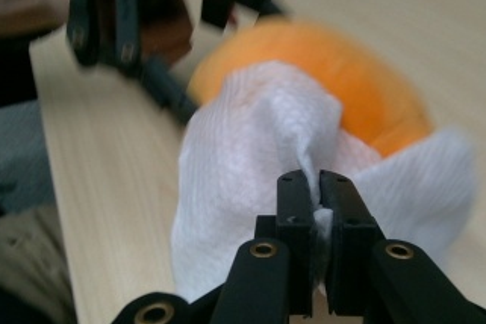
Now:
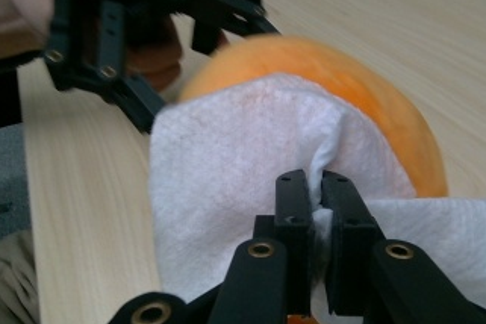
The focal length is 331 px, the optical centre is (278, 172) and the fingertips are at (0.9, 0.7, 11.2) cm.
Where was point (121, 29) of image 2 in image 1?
[135, 8]
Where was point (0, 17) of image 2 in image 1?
out of view
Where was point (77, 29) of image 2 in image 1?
[93, 6]
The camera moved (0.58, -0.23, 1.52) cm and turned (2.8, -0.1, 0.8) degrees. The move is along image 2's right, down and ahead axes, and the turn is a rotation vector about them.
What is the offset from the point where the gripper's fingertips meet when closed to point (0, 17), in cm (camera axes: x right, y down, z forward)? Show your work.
Same point in image 1: out of view, so can't triangulate
Estimated depth: about 21.9 cm
Right of the camera: about -18.6 cm
Down from the camera: about -10.4 cm
From the fingertips = (right, down, depth) - fingertips = (-18.6, -10.4, 21.9) - (0.9, 0.7, 11.2) = (-19.5, -11.1, 10.7) cm
Between the fingers? no
